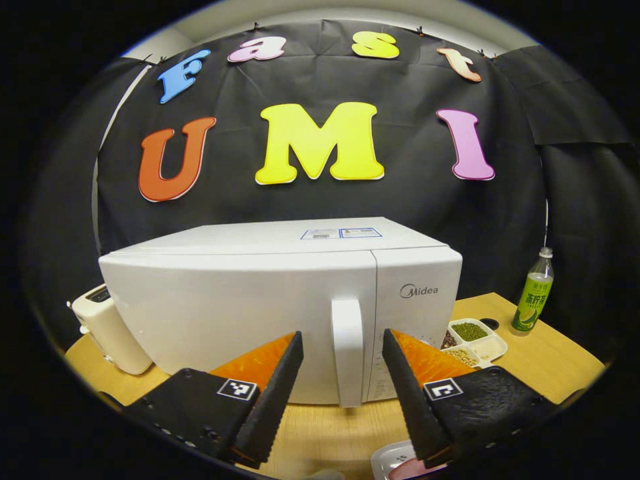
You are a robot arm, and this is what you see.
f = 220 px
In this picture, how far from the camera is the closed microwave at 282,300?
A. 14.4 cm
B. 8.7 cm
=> A.
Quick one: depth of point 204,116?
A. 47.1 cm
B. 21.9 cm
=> A.
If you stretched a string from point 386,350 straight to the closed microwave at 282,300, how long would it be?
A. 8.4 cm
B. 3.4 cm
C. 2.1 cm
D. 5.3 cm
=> A.
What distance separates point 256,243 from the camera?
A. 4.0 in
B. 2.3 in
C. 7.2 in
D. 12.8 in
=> C.
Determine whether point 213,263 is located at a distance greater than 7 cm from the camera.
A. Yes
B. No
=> A.
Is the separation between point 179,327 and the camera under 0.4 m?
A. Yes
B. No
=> A.
